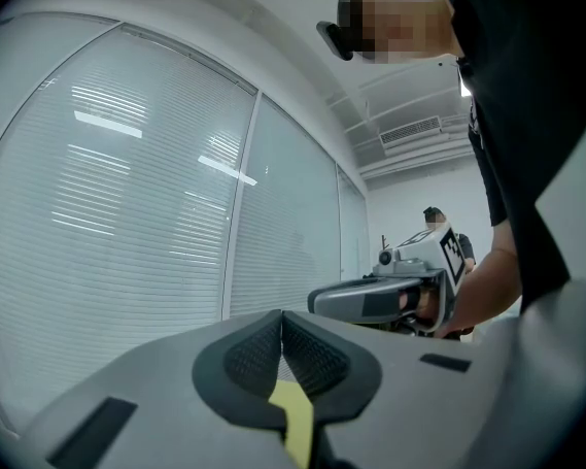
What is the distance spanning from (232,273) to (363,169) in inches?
101.66

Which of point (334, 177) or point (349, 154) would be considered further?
point (349, 154)

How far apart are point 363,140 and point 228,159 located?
2.752 m

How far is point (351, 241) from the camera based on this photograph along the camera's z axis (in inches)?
68.76

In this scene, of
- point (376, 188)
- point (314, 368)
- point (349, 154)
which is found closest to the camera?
point (314, 368)

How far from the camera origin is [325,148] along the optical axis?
5.033 ft

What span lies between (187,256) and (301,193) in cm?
84.1

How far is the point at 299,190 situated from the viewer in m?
1.092

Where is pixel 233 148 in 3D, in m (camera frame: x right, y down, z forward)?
(-0.304, -0.446, 0.710)

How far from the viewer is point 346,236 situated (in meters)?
1.642

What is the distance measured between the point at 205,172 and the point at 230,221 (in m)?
0.244

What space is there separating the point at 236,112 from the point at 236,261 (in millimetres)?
846

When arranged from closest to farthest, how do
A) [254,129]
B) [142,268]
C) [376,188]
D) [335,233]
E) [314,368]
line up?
[314,368]
[142,268]
[254,129]
[335,233]
[376,188]

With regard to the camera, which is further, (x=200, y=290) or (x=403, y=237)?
(x=403, y=237)

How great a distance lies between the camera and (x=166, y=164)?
1.529ft

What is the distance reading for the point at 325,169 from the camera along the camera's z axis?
1.484 meters

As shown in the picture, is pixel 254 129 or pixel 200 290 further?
pixel 254 129

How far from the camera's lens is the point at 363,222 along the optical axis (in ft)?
7.242

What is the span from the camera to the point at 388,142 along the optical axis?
1874 mm

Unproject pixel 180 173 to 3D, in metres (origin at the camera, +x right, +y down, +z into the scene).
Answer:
(-0.447, -0.248, 0.511)

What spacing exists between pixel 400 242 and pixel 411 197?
788mm

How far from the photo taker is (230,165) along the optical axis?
0.690 meters

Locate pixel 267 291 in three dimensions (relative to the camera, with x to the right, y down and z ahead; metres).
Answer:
(-0.133, 0.299, 0.779)
